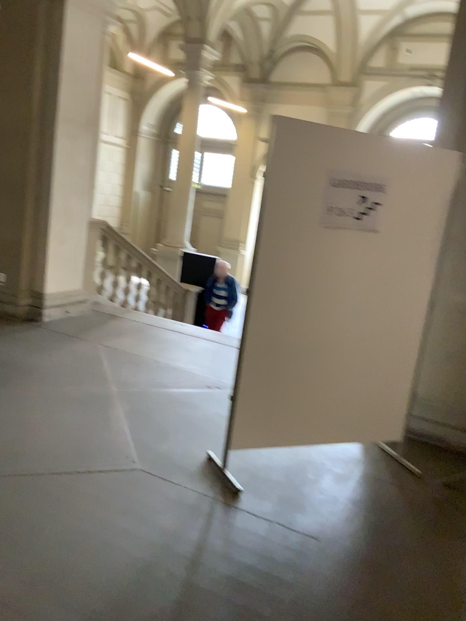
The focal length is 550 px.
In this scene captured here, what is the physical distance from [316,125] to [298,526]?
6.58 feet

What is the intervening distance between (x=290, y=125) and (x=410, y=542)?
214 centimetres

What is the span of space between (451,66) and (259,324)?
2.43 m

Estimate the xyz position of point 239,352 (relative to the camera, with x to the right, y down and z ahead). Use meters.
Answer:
(0.03, 0.23, 2.92)

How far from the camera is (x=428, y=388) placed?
3939 mm

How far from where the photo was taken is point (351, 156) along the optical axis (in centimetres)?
288

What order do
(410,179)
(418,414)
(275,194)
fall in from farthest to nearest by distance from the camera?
1. (418,414)
2. (410,179)
3. (275,194)

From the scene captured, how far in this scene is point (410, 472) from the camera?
3.39 metres

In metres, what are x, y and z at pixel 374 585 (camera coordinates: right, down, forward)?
(0.60, 1.15, 2.31)

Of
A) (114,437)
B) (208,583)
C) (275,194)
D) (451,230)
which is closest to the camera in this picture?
(208,583)

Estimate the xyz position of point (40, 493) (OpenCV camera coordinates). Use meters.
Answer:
(-0.93, 0.88, 2.63)

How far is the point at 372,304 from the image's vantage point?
3.16 m

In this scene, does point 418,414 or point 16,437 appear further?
point 418,414

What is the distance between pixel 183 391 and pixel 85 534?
1.93 m

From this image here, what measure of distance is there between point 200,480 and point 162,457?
12.3 inches

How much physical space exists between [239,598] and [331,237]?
5.89ft

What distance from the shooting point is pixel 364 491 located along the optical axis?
3.09m

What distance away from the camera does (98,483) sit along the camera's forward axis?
2.79 metres

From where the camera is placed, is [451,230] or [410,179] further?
[451,230]

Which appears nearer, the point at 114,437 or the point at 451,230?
the point at 114,437

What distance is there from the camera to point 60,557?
87.5 inches

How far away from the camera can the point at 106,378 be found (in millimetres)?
4293

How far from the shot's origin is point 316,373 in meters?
3.14
